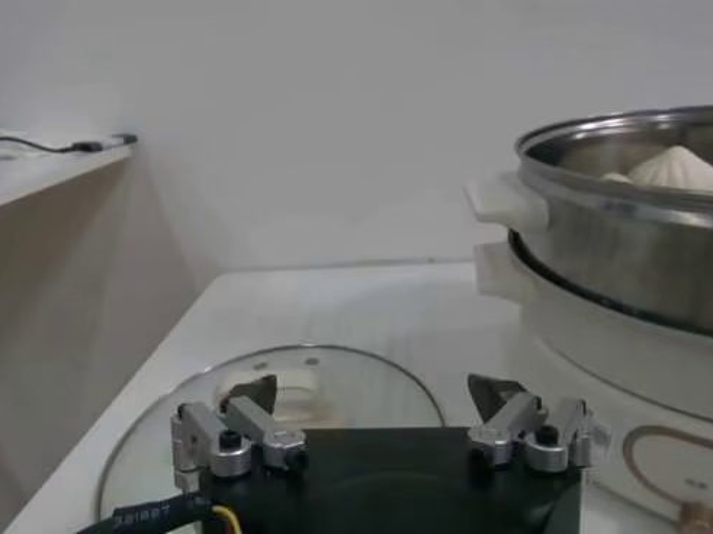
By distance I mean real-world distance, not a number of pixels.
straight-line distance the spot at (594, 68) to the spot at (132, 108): 61 centimeters
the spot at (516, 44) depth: 58 centimeters
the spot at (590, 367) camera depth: 31 centimeters
